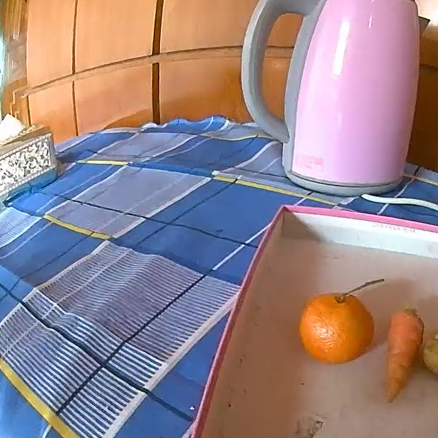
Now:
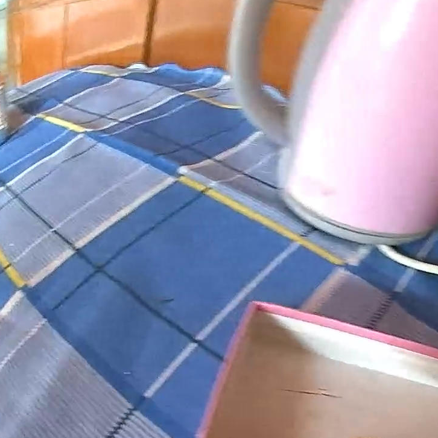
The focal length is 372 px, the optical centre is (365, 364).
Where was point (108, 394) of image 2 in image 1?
[184, 272]
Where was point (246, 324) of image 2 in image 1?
[279, 213]
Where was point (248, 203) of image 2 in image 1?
[266, 184]
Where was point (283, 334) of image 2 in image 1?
[302, 227]
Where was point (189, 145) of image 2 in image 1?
[214, 162]
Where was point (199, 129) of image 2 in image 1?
[218, 153]
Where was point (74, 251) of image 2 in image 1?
[145, 219]
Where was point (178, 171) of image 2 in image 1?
[212, 174]
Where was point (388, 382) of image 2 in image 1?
[377, 250]
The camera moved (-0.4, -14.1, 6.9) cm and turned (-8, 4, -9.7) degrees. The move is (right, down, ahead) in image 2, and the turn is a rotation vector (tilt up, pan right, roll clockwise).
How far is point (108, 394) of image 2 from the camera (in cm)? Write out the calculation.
Same point in image 1: (184, 272)
Lens distortion: too large to triangulate
Depth: about 15.5 cm
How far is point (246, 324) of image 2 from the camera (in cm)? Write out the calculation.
Same point in image 1: (279, 213)
Lens distortion: too large to triangulate
Depth: about 16.5 cm
